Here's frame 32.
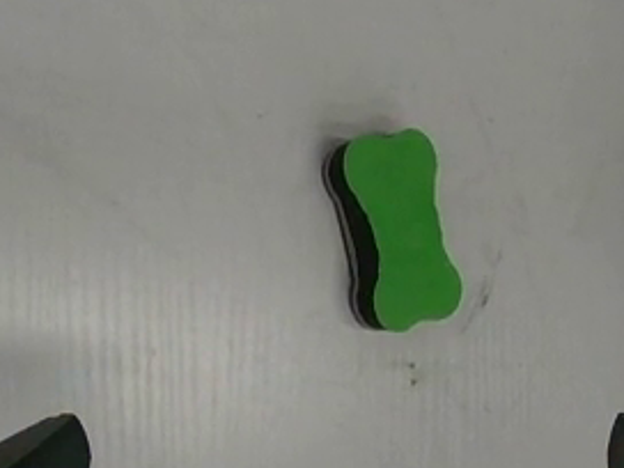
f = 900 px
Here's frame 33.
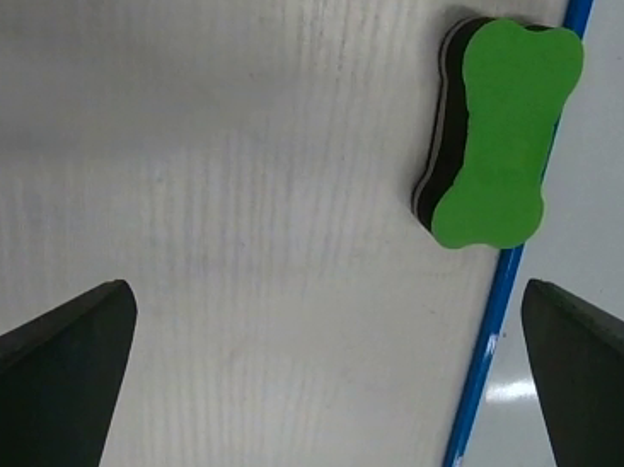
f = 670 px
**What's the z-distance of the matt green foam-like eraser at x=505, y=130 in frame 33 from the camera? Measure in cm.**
About 19.9 centimeters.

